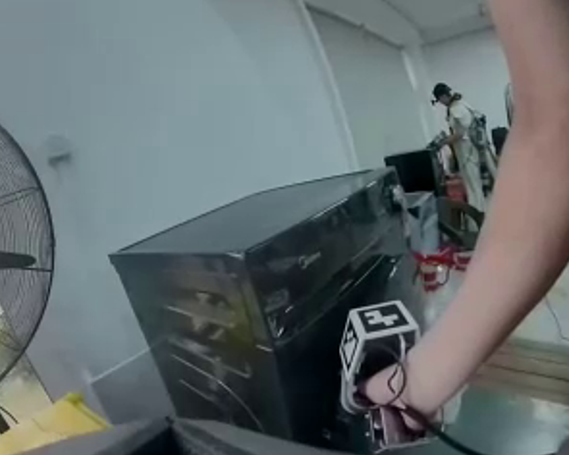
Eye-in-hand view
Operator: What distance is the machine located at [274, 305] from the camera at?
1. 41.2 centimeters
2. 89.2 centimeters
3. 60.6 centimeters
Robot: 1. 41.2 centimeters
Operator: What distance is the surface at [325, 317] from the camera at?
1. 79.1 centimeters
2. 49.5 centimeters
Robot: 2. 49.5 centimeters
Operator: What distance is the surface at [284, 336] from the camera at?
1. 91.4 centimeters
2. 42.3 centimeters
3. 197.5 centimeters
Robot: 2. 42.3 centimeters
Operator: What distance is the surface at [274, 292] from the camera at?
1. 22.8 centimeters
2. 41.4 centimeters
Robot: 2. 41.4 centimeters
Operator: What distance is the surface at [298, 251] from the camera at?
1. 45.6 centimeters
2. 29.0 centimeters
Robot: 1. 45.6 centimeters
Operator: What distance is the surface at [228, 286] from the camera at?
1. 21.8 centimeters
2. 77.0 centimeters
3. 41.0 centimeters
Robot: 3. 41.0 centimeters
